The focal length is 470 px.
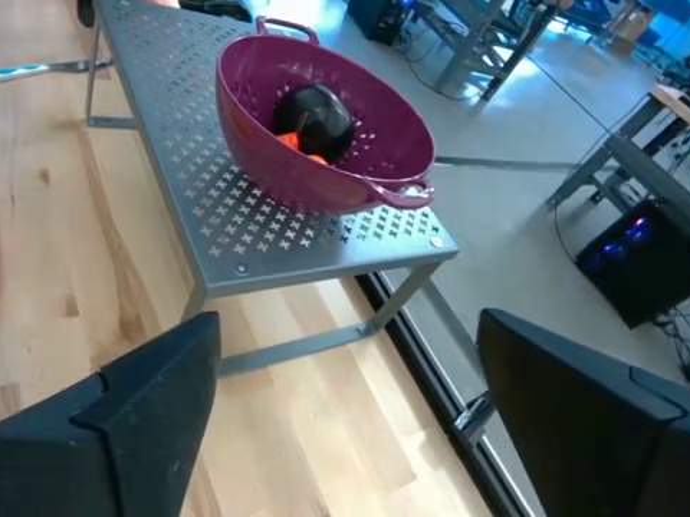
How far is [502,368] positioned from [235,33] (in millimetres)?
455

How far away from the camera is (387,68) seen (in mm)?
3166

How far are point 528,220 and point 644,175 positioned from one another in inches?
22.96

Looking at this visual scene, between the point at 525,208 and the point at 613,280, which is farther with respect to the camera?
the point at 525,208

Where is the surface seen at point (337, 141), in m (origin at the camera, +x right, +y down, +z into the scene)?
(-0.006, -0.080, 0.322)

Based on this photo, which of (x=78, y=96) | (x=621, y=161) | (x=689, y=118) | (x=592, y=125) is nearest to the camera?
(x=78, y=96)

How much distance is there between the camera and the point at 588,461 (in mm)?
75

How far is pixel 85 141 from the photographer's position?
0.460 meters

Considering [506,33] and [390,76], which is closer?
[390,76]

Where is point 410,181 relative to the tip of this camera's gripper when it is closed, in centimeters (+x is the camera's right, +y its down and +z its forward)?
(3.3, -6.2, 16.1)

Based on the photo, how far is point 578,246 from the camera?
2723 mm

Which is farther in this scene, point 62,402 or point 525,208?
point 525,208

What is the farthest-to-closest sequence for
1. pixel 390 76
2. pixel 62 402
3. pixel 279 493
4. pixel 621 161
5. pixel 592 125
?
pixel 592 125 → pixel 390 76 → pixel 621 161 → pixel 279 493 → pixel 62 402

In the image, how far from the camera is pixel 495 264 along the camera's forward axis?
2.250 m

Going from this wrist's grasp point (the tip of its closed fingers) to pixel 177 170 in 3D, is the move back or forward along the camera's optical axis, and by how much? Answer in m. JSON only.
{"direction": "forward", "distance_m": 0.189}

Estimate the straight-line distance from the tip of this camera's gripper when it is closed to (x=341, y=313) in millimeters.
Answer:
362

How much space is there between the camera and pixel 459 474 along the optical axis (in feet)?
1.347

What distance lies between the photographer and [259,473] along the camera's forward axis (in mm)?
335

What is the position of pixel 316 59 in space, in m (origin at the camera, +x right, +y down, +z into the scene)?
(-0.021, -0.148, 0.347)

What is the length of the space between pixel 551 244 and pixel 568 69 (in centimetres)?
288.4

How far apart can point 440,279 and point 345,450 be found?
1661 mm

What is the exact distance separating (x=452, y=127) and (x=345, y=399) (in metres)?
2.862

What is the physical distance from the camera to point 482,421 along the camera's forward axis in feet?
1.376

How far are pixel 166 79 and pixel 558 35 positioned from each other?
585.0 cm

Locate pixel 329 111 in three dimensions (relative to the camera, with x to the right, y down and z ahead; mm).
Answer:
(-10, -99, 316)

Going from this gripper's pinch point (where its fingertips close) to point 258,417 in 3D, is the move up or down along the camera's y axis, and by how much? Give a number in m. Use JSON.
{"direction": "down", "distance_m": 0.105}

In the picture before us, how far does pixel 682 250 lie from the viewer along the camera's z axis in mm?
2213
